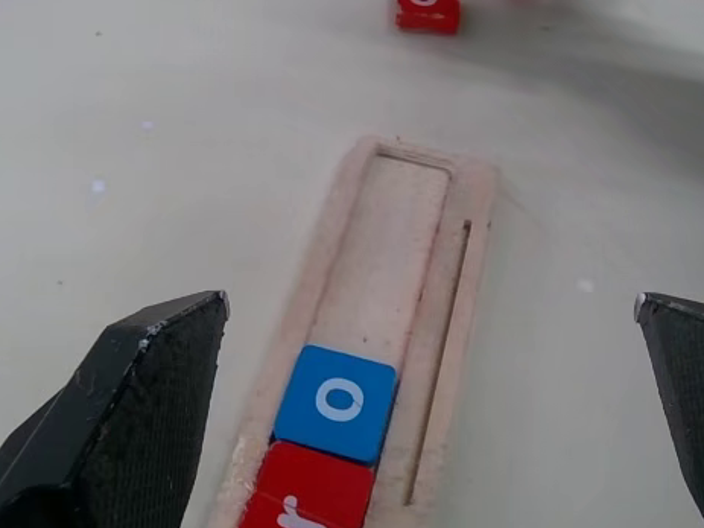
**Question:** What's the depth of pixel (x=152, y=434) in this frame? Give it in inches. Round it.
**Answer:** approximately 3 inches

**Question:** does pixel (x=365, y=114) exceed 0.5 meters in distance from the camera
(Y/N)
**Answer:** N

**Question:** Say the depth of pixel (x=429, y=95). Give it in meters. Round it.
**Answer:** approximately 0.26 meters

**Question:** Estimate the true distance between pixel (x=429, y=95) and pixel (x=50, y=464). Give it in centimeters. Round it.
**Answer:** approximately 24 centimeters

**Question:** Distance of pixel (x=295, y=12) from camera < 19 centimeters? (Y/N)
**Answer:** N

